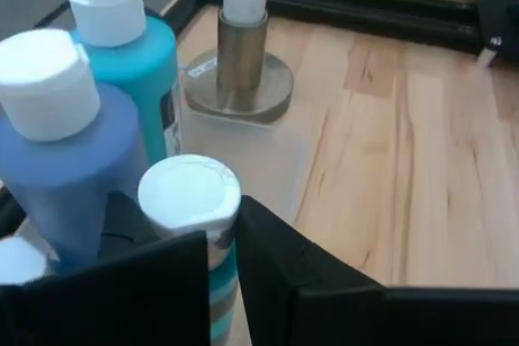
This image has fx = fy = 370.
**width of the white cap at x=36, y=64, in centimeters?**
2.6 cm

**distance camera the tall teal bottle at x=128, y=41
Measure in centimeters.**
14.0 cm

